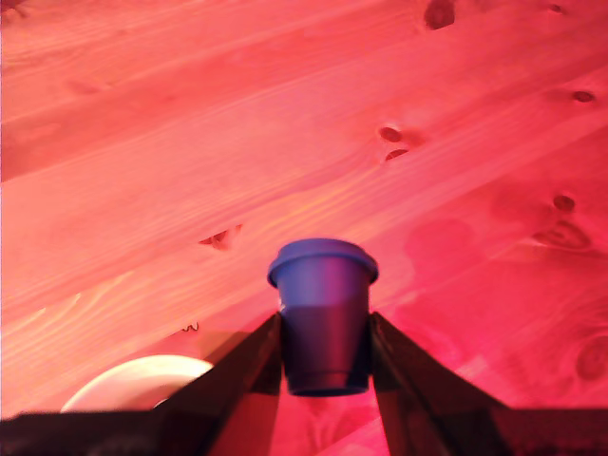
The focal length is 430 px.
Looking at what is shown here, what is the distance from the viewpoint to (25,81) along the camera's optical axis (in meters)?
0.32

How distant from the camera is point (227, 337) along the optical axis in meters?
0.25

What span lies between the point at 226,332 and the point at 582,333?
0.22 m

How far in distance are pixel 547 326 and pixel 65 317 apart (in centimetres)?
29.0

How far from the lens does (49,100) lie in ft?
1.04

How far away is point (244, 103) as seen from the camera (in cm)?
32.7

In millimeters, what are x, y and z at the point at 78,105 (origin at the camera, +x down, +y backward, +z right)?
(-89, -316, -163)

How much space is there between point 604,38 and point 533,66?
0.09 meters

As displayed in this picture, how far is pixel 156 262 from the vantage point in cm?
27.0

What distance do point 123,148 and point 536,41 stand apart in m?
0.35

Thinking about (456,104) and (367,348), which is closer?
(367,348)

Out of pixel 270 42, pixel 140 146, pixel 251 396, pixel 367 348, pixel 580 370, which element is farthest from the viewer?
pixel 270 42

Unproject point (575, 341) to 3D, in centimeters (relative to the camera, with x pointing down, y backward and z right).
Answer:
(7.0, -26.6, 16.7)

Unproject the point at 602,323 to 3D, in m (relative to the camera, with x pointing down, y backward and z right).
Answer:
(0.060, -0.272, 0.188)

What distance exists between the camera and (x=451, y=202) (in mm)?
302

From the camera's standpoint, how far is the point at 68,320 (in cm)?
25.1

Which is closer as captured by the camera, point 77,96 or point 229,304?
point 229,304

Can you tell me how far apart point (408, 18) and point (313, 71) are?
10.6 centimetres

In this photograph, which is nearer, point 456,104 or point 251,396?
point 251,396

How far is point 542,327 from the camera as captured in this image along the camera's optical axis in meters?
0.27

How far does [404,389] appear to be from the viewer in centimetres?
9.1

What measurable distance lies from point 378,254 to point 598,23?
322 mm

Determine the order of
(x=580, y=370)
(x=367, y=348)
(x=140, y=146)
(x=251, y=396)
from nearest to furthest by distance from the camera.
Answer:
(x=251, y=396)
(x=367, y=348)
(x=580, y=370)
(x=140, y=146)
